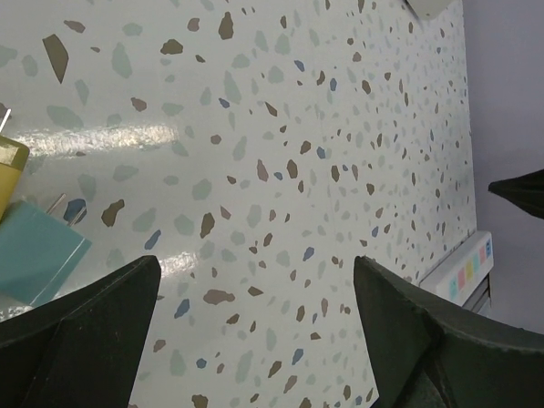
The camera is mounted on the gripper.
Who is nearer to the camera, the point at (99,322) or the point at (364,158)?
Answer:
I'd say the point at (99,322).
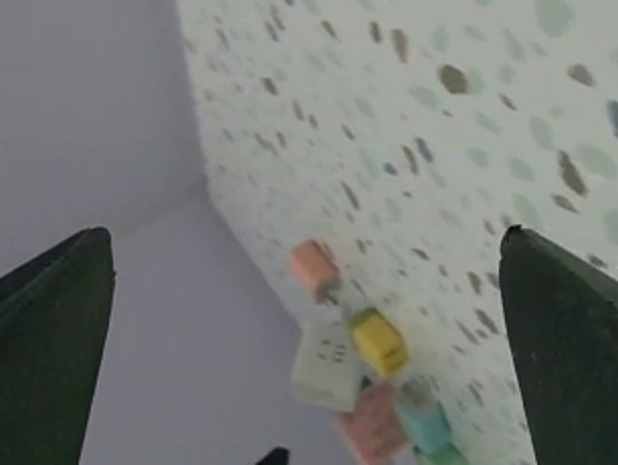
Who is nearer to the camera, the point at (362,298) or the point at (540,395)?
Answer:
I'd say the point at (540,395).
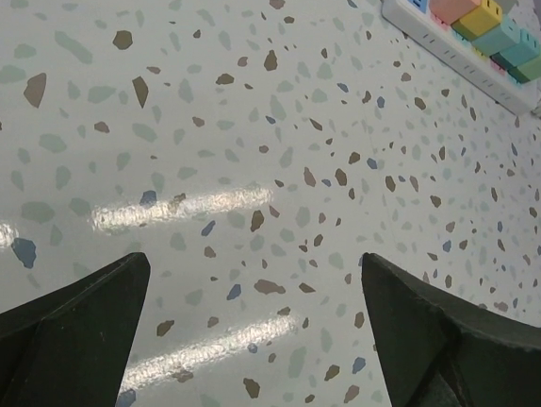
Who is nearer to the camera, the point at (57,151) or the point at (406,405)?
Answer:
I'd say the point at (406,405).
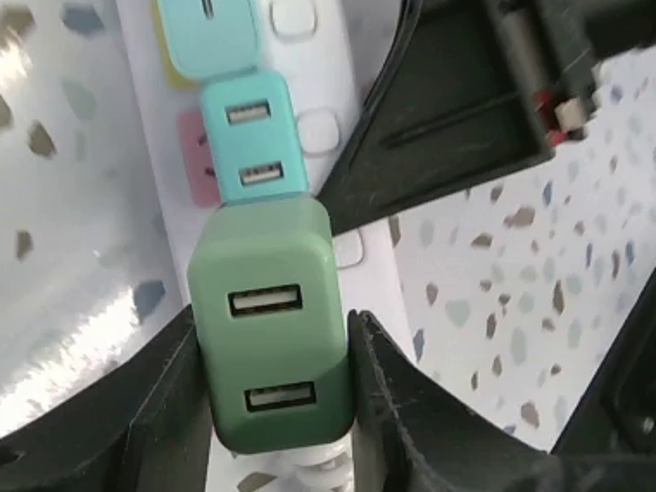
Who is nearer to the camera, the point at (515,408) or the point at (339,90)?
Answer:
I'd say the point at (339,90).
